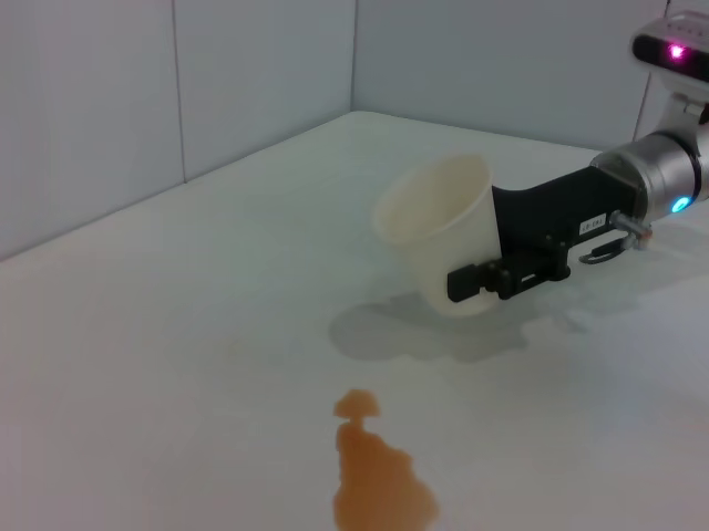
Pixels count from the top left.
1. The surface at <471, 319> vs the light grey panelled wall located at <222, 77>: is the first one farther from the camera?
No.
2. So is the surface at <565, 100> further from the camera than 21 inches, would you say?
Yes.
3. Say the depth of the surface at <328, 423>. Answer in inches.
14 inches.
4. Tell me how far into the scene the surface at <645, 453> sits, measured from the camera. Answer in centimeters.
36 centimeters.
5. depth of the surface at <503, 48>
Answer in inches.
34 inches.
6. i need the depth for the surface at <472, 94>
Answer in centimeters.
90 centimeters.
